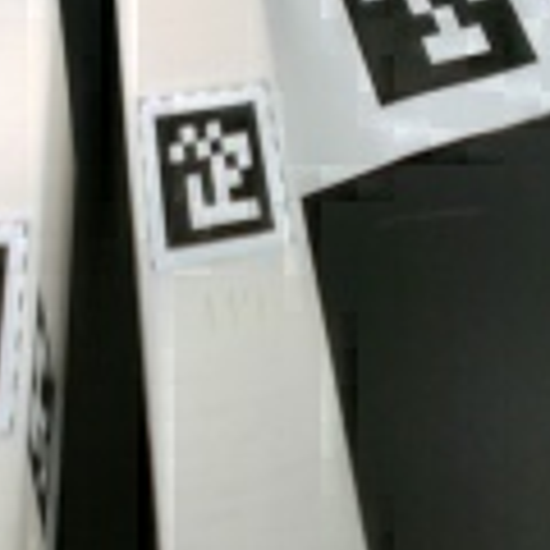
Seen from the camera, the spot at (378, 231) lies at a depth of 17.7 centimeters.
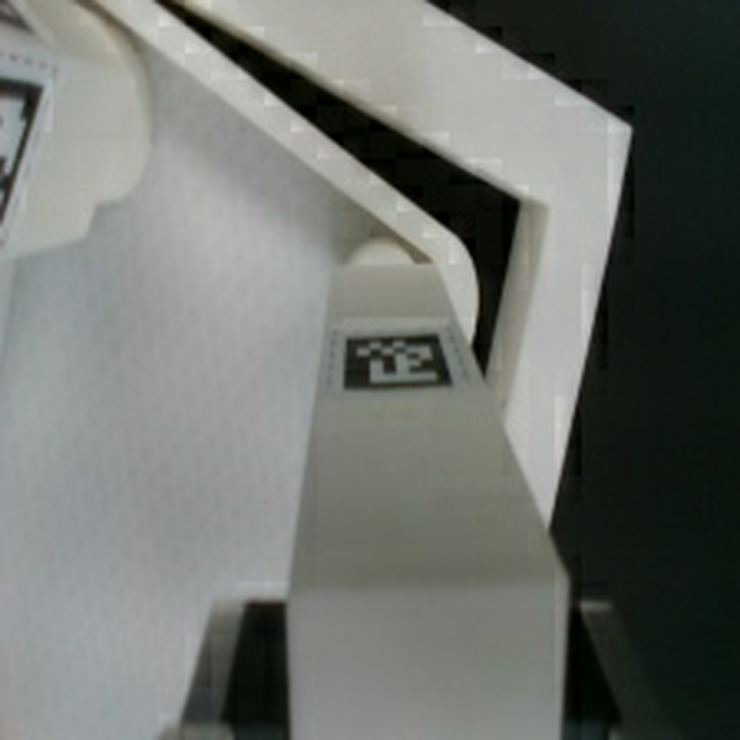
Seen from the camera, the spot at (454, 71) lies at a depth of 15.2 centimeters.
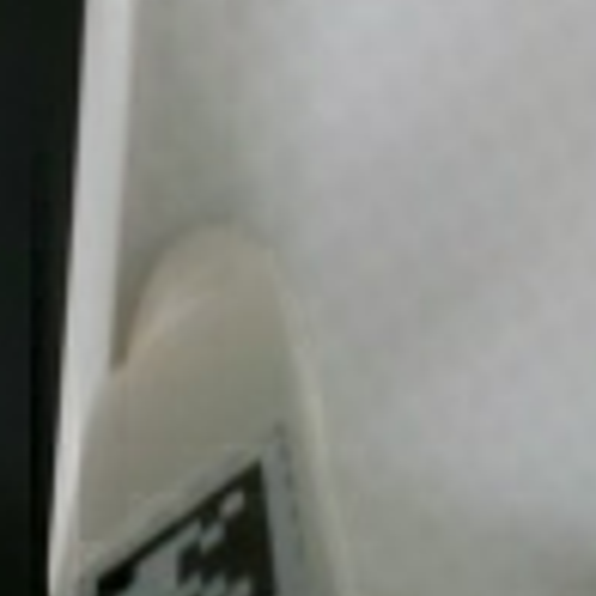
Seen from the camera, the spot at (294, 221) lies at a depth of 17.2 centimeters.
